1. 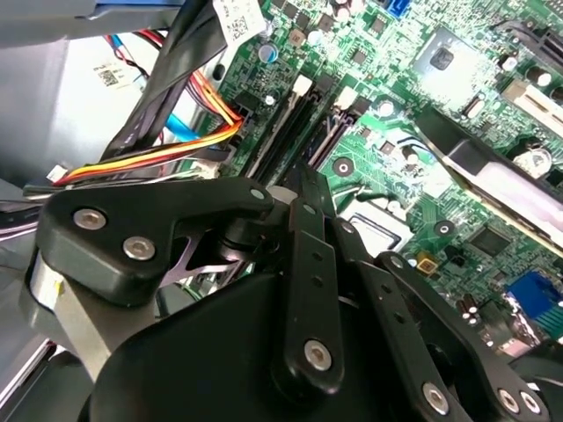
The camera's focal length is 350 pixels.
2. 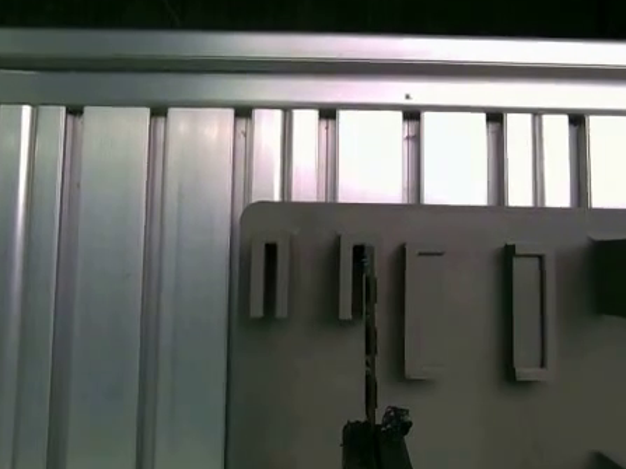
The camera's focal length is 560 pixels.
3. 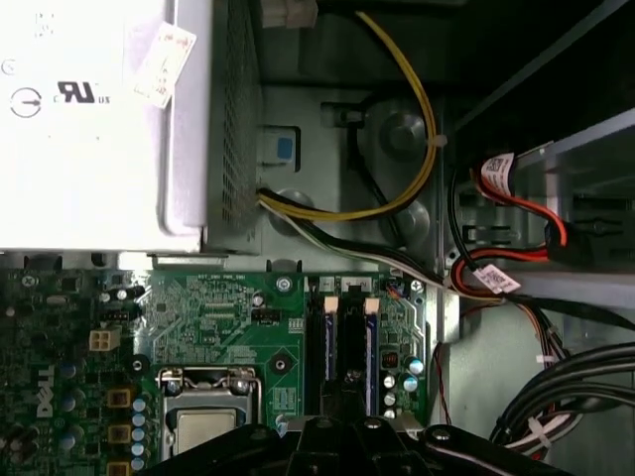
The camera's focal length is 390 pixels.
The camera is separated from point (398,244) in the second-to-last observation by 24.6 centimeters.
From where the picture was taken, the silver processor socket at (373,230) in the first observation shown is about 21.2 centimeters away.
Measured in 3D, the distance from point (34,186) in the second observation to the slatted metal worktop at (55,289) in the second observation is 4.8 centimeters.
